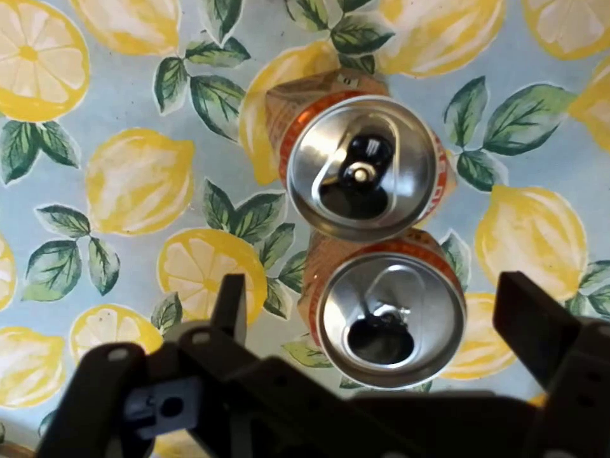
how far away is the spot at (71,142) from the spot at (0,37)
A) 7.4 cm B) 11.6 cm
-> A
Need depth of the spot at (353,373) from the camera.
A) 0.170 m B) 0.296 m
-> A
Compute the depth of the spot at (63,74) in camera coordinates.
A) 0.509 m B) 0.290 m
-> B
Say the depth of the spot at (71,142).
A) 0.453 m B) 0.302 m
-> B
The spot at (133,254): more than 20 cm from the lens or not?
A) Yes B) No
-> A
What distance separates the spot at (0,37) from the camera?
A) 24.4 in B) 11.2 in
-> B
